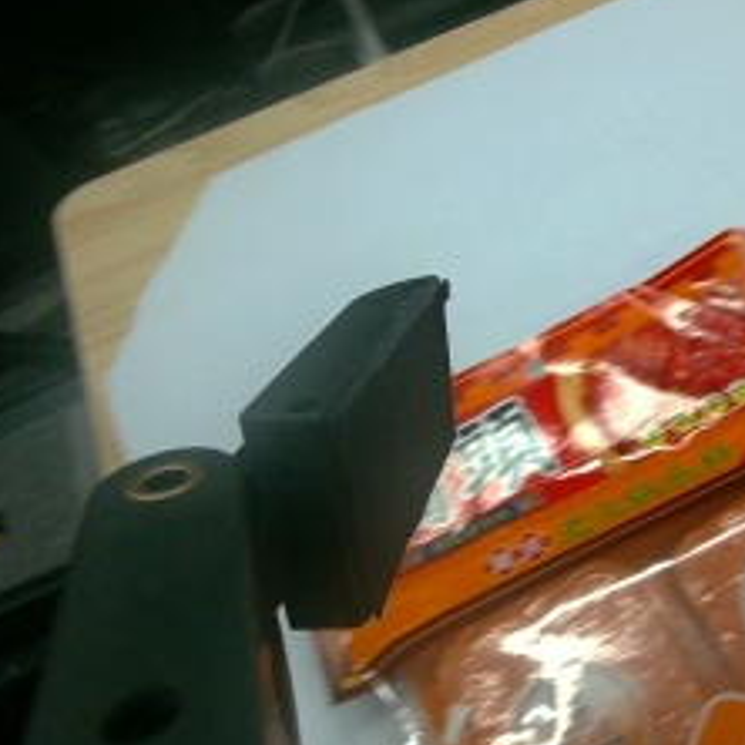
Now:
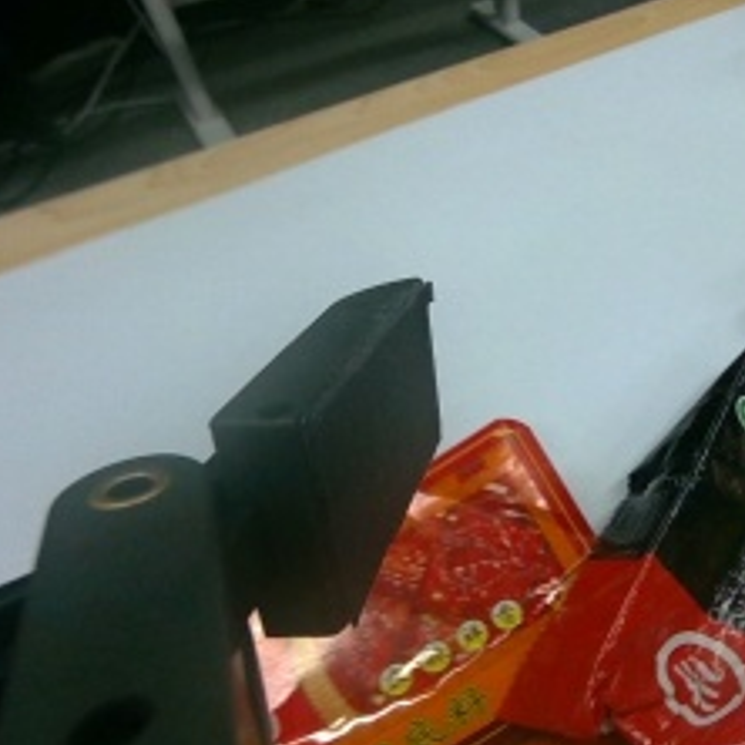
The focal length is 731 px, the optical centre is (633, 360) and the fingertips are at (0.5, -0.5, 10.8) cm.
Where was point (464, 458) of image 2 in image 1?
[697, 263]
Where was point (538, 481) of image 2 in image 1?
out of view
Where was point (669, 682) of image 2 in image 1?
out of view
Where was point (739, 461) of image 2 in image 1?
out of view
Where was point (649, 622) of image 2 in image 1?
out of view
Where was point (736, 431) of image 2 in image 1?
out of view
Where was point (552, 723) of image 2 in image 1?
out of view
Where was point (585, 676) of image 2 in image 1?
out of view
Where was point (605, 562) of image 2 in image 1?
out of view
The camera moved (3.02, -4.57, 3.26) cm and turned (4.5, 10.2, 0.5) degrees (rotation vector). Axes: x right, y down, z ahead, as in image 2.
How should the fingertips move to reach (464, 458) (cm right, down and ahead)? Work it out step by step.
Match in image 1: (697, 263)
Lens distortion: small
Corrected for the turn = (697, 263) rotated by (-4.5, -10.2, -0.5) degrees = (566, 321)
Parallax in y = 321 - 458 = -137 px
Pixels from centre = 321 - 360 = -39 px
Depth = (focal length * move down - pixels from centre * move ahead) / parallax = (731 * (-4.57) - (-39) * 3.26) / (-137) = (-3340.67 - (-127.14)) / (-137) = -3213.53 / (-137) = 23.5 cm
Right of the camera = (x - centre x) * depth / focal length = (464 - 633) * 23.5 / 731 = -5.4 cm
Down from the camera = (y - centre y) * depth / focal length = (458 - 360) * 23.5 / 731 = 3.2 cm
Offset = (right, down, depth) - fingertips = (-5.4, 3.2, 23.5) - (0.5, -0.5, 10.8) = (-5.9, 3.7, 12.7) cm
If I closed now, would that point be between the fingertips? no
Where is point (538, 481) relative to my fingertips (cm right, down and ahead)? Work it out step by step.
Match in image 1: out of view, so can't triangulate
Depth ~ 24.1 cm
Right of the camera = (x - centre x) * depth / focal length = (538 - 633) * 24.1 / 731 = -3.1 cm
Down from the camera = (y - centre y) * depth / focal length = (481 - 360) * 24.1 / 731 = 4.0 cm
Offset = (right, down, depth) - fingertips = (-3.1, 4.0, 24.1) - (0.5, -0.5, 10.8) = (-3.6, 4.5, 13.3) cm
If I closed now, would that point be between the fingertips? no
